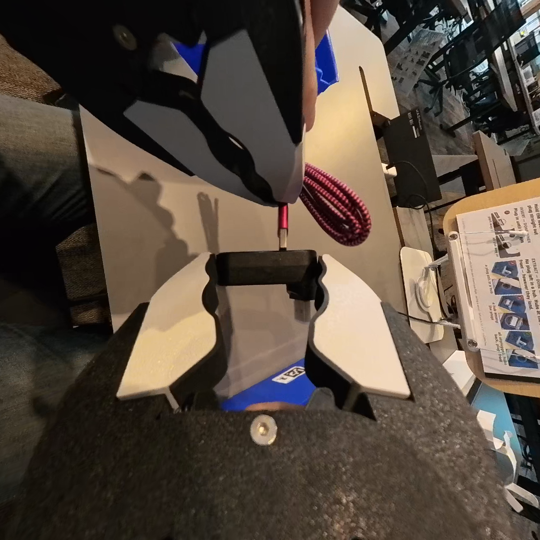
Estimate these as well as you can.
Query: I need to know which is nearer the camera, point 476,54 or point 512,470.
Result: point 512,470
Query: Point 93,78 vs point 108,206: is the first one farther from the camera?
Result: no
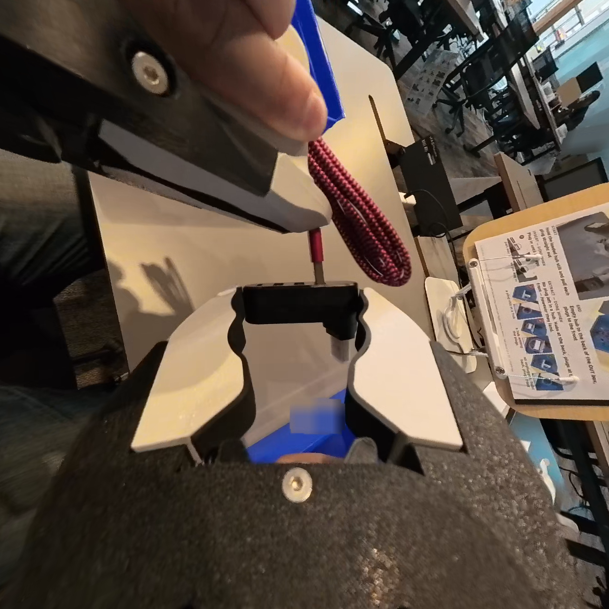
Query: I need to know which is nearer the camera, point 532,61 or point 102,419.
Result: point 102,419
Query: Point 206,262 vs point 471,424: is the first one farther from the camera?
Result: yes
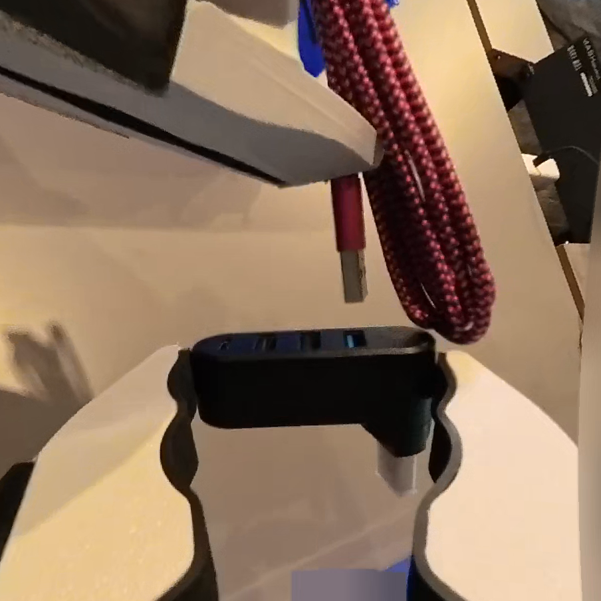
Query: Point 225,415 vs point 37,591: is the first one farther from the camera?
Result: yes
